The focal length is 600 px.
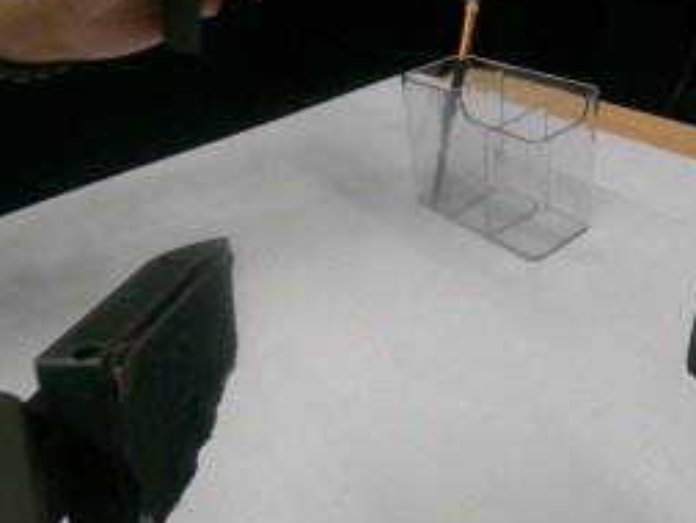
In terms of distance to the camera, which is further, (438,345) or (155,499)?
(438,345)

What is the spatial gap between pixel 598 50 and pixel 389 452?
4.777 feet

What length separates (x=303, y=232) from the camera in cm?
45.7

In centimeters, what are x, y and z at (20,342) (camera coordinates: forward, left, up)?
(40.6, 20.9, -5.2)

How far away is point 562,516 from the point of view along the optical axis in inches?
9.58

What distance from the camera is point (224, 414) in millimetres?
324

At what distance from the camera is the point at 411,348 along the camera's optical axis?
0.34m

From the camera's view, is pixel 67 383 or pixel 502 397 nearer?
pixel 67 383

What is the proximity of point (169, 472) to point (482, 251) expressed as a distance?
342 mm

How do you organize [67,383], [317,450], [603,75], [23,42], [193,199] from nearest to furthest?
[67,383]
[317,450]
[23,42]
[193,199]
[603,75]

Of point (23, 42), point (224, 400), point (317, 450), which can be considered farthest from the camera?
point (23, 42)

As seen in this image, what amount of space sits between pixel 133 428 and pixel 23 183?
1395mm

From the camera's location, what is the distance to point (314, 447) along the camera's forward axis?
0.30m

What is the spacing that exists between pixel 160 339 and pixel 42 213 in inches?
21.33

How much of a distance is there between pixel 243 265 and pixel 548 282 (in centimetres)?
21.2

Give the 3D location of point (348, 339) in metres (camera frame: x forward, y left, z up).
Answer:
(0.353, -0.001, -0.046)

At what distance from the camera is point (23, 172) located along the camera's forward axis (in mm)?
1285

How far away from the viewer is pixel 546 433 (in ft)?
0.91

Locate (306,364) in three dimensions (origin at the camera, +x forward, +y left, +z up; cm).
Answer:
(34.2, 2.2, -5.8)

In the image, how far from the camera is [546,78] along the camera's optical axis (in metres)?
0.37

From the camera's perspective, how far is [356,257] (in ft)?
1.38

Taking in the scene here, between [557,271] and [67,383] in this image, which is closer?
[67,383]

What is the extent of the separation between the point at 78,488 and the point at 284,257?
0.36 m
